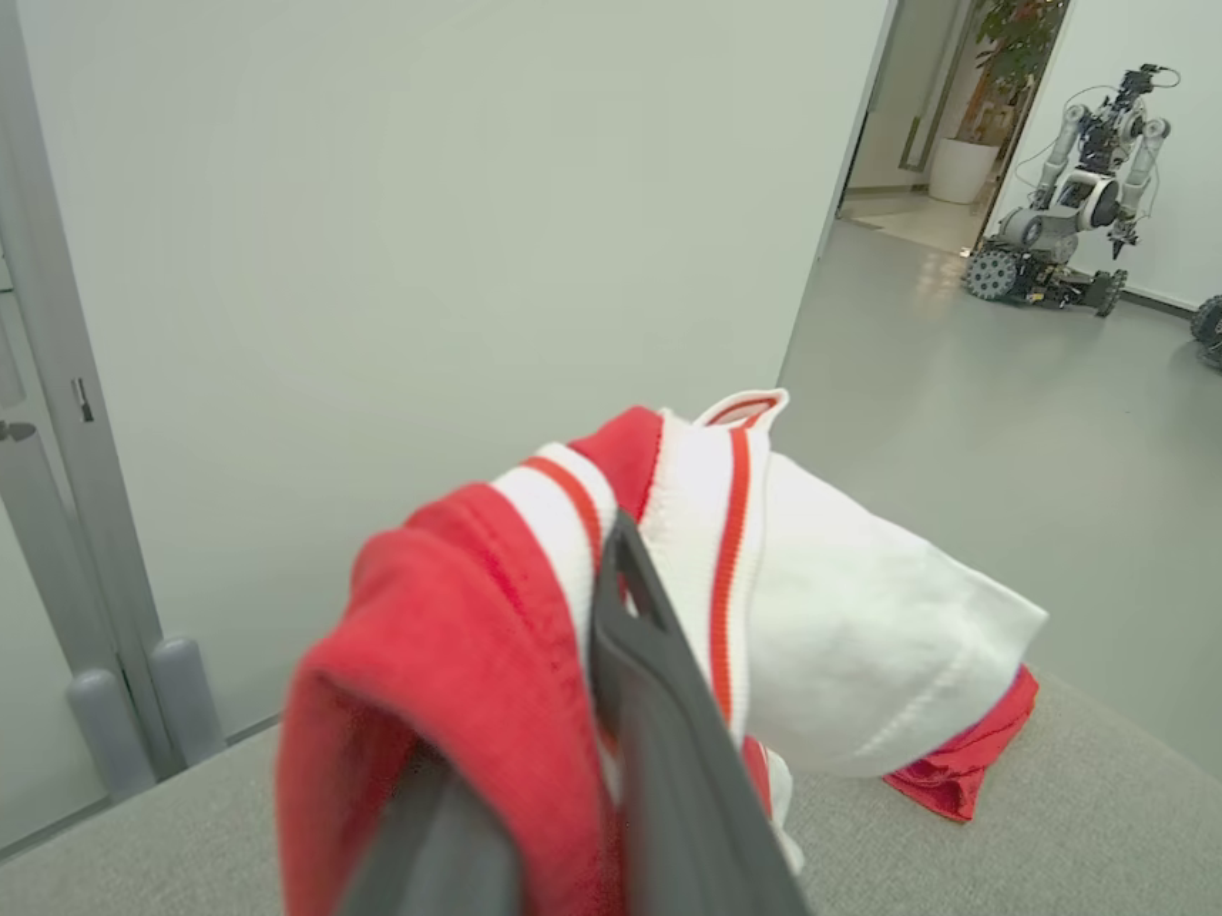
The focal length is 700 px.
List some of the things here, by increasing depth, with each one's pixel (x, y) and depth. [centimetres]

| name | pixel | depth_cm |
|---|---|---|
| white partition panel | [341, 267] | 56.7 |
| wheeled robot | [1097, 171] | 278.5 |

